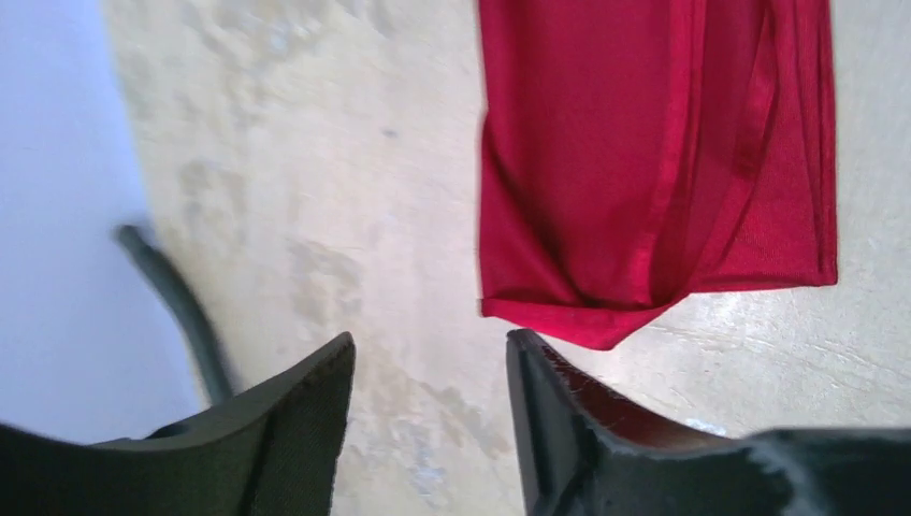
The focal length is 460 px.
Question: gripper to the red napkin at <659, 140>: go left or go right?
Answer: Right.

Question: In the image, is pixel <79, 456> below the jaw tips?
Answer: Yes.

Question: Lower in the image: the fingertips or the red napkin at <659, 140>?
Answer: The fingertips.

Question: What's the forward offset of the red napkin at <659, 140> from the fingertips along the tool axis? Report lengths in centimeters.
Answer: 8.6 centimeters.

